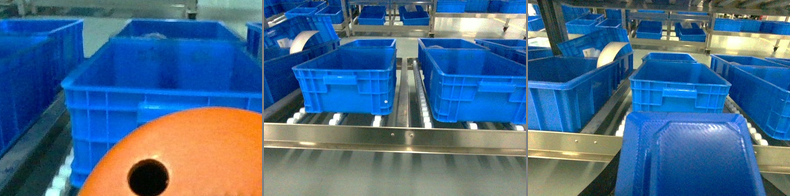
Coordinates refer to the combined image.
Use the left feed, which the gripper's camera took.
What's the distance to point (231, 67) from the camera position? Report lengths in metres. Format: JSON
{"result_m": 0.848}
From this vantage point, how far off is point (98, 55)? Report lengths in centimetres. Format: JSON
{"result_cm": 69.1}
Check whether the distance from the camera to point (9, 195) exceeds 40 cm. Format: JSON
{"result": true}
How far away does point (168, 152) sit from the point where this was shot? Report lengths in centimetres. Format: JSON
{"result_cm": 8.0}
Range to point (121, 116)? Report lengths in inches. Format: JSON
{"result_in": 18.7}
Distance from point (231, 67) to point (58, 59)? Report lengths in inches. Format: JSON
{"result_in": 19.2}
